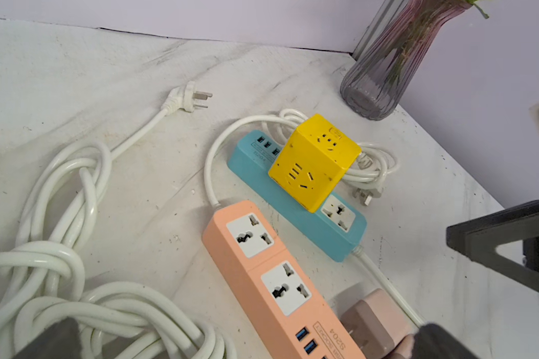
- If you ran np.fliplr on the photo, which side would the plug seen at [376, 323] appear on, left or right?
- Left.
- When listing objects in order starting from the image's right edge, does the plug come after or before the gripper?
- Before.
